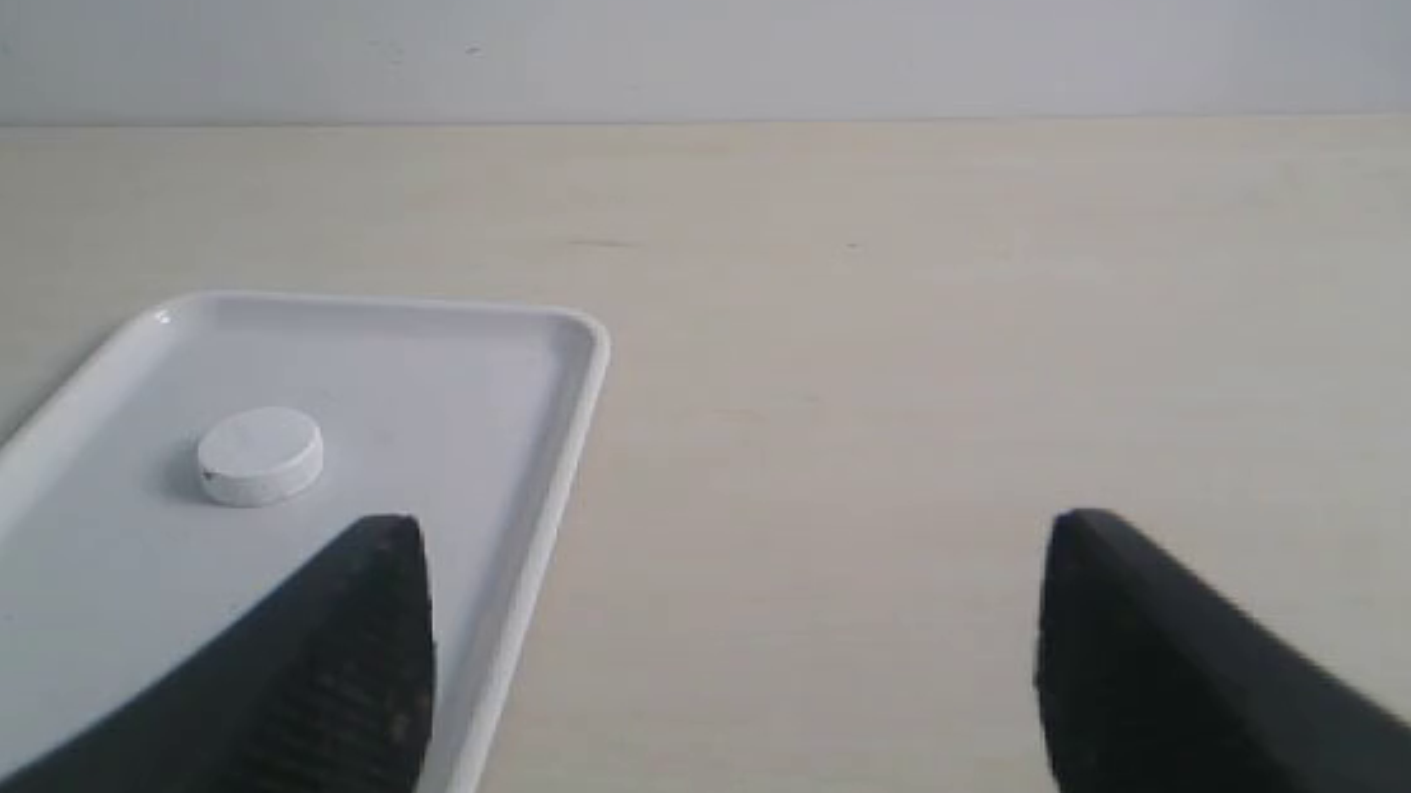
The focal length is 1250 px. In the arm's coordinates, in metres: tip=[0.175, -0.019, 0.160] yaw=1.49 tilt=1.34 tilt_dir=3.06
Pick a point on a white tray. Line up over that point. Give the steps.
White tray: at (82, 565)
Spot straight below the gripper: below the picture
Error right in the picture ~ -0.200 m
Error up in the picture ~ 0.195 m
Picture right, in the arm's axes = (cos(yaw), sin(yaw)) = (cos(1.49), sin(1.49)) = (0.081, 0.997)
Picture up, in the arm's axes = (-sin(yaw), cos(yaw)) = (-0.997, 0.081)
Move = error right * picture right + error up * picture up = -0.200 * (0.081, 0.997) + 0.195 * (-0.997, 0.081) = (-0.211, -0.184) m
Goal = tip + move = (0.175, -0.019) + (-0.211, -0.184) = (-0.036, -0.203) m
Distance to move = sqrt((-0.211)**2 + (-0.184)**2) = 0.280 m
Already lined up (within 0.02 m)? 0.280 >= 0.02, so no
